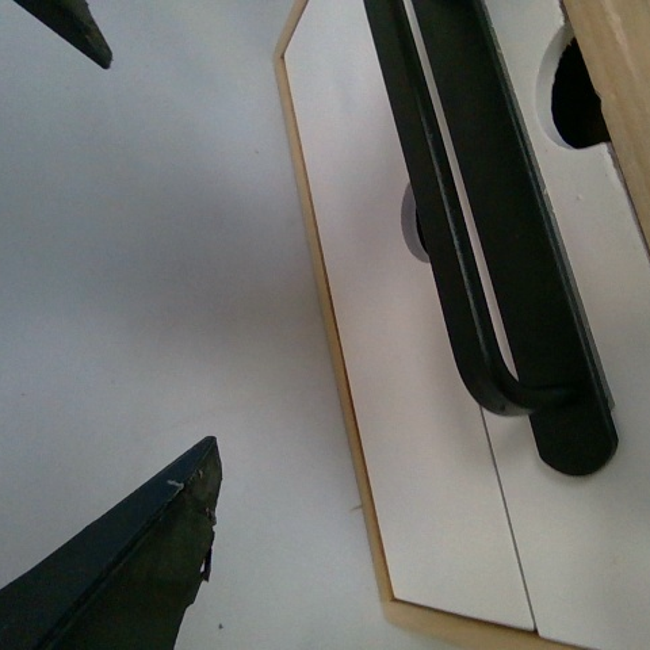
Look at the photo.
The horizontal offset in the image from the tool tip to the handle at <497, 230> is 2.5 centimeters right.
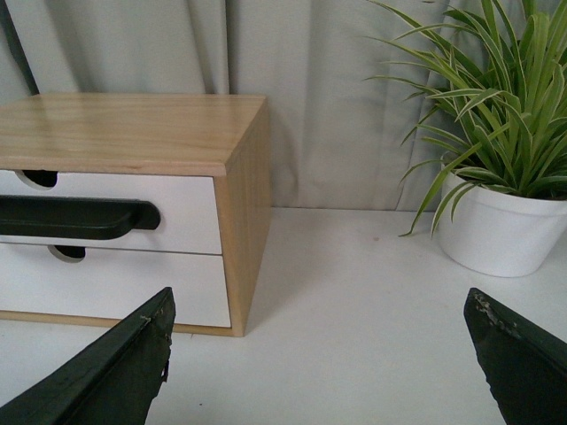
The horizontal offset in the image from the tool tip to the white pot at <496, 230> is 26.3 centimeters right.
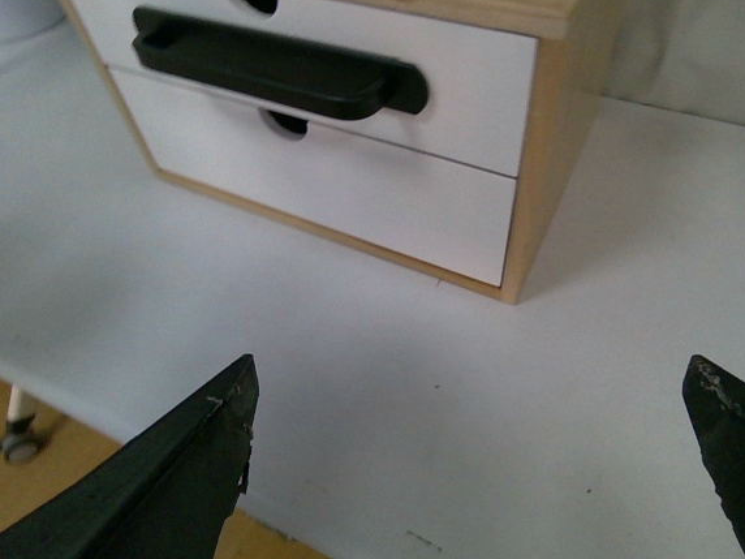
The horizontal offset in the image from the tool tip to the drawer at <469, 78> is 1.7 centimeters right.
